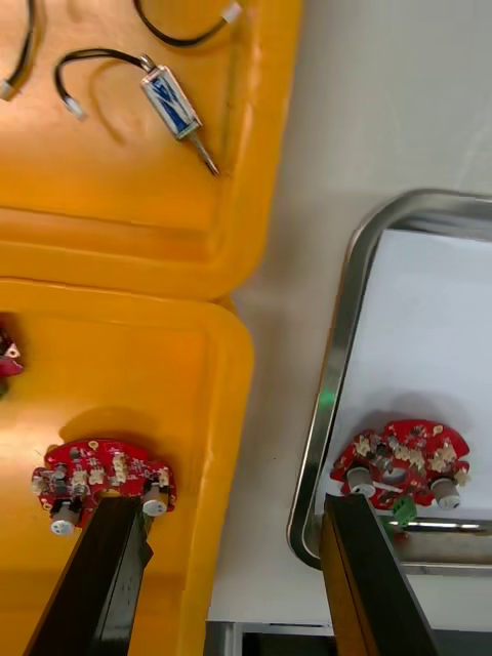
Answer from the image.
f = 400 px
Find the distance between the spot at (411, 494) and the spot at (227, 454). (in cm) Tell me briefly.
They're about 17.4 centimetres apart.
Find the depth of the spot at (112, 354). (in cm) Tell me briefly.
Close to 24.6 centimetres.
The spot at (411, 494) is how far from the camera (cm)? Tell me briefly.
The depth is 29.2 centimetres.
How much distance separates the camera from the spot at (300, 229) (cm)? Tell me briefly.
I'd say 23.2 centimetres.
